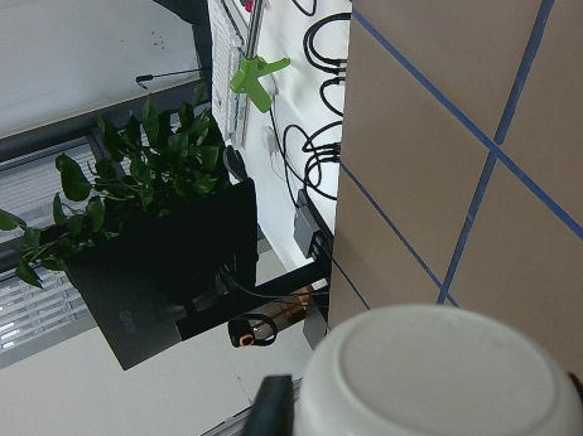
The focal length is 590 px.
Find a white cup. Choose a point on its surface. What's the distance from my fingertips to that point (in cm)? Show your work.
Where the fingertips would meet: at (418, 400), depth ≈ 16.0 cm
White cup: at (427, 397), depth ≈ 11.2 cm
Forward = object depth - fingertip depth = 11.2 - 16.0 = -4.8 cm
Right of the fingertips ≈ -0.2 cm
Down from the fingertips ≈ -1.8 cm
Distance = √(forward² + right² + down²) = √((-4.8)² + (-0.2)² + (-1.8)²) = 5.1 cm
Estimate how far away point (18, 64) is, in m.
3.345
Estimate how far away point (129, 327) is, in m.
1.096
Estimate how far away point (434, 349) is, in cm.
12.5
